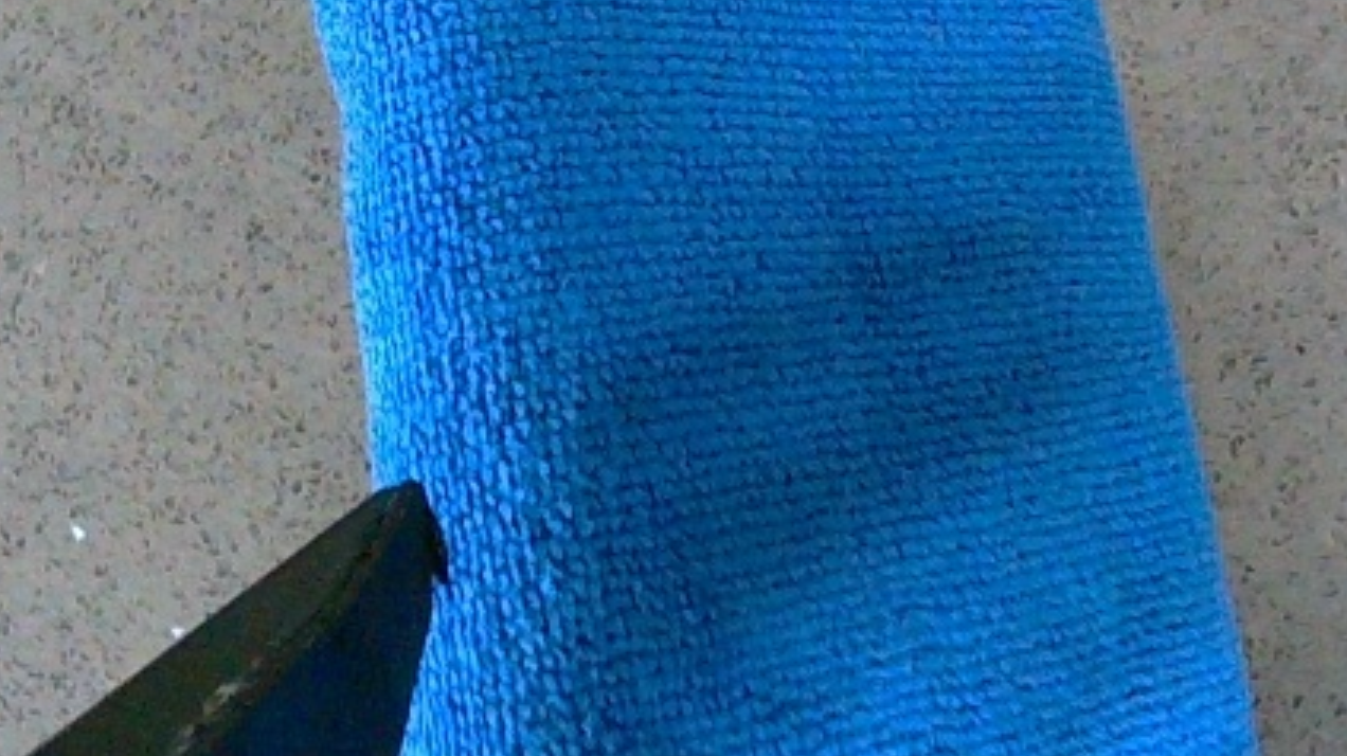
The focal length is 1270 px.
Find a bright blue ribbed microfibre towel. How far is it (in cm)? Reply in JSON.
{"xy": [833, 690], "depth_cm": 13.0}
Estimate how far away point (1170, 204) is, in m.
0.289
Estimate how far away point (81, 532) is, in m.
0.304
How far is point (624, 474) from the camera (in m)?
0.125
